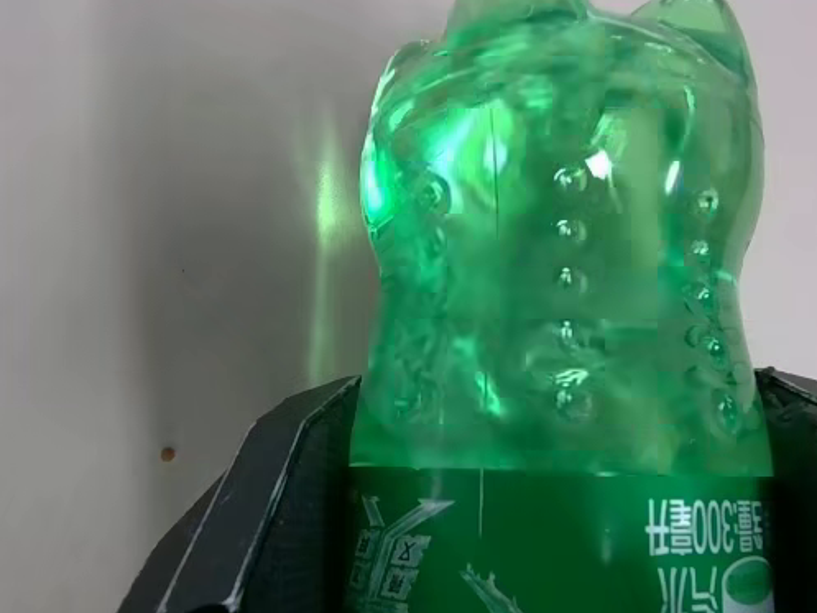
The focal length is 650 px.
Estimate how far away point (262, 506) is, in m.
0.06
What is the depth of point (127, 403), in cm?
10.2
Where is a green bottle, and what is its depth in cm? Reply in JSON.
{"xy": [563, 579], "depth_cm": 6.6}
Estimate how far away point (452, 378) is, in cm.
7.4
